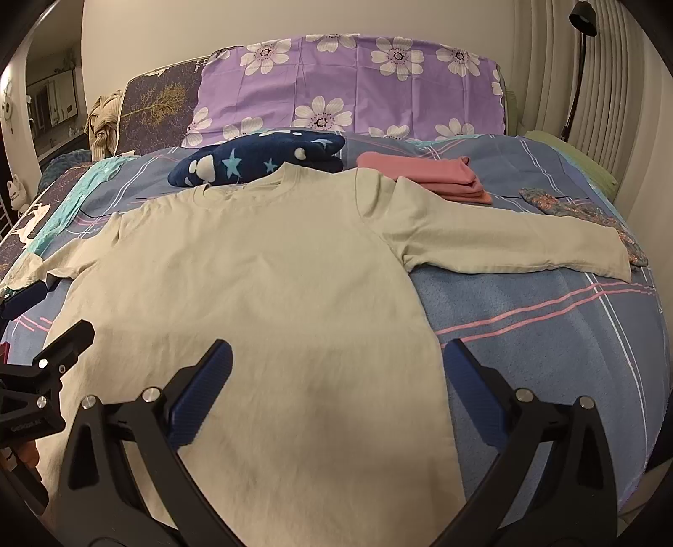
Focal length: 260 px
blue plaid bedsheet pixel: (547, 327)
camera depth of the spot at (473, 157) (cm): 61.8
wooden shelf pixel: no wooden shelf visible
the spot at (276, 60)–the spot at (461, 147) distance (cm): 85.7
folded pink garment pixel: (432, 176)
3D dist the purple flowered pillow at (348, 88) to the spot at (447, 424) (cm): 112.1
